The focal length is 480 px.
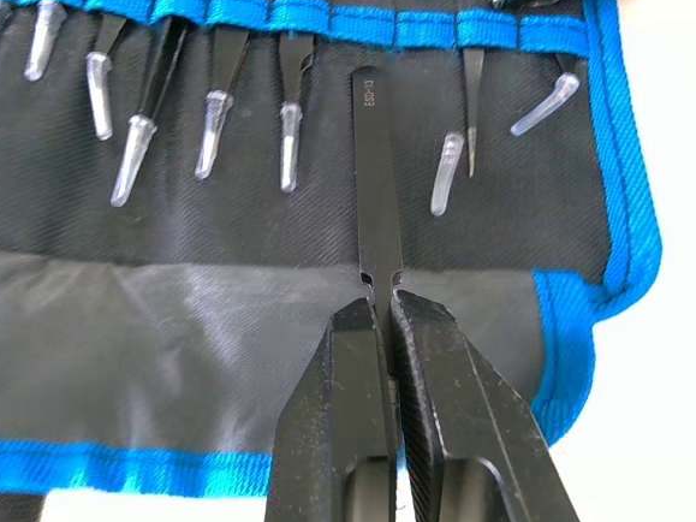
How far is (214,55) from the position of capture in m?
0.138

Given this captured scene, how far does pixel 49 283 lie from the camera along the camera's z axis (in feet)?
0.402

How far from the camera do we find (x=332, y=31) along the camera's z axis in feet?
0.469

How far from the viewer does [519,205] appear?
0.135 m

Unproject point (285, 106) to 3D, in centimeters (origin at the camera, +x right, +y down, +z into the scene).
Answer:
(-1.8, -4.5, 13.6)

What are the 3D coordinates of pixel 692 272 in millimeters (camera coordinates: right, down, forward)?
(92, 3, 126)

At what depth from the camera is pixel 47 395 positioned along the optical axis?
0.113m

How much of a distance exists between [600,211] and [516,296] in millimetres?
37

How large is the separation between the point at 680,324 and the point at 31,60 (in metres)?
0.192

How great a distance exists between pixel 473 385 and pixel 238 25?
0.126 m

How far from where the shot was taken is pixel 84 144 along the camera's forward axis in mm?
130

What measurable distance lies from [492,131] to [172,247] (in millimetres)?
97

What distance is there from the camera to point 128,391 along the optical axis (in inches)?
4.52

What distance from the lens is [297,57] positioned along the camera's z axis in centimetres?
14.0

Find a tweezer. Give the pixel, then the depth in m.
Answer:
(375,181), 0.121 m
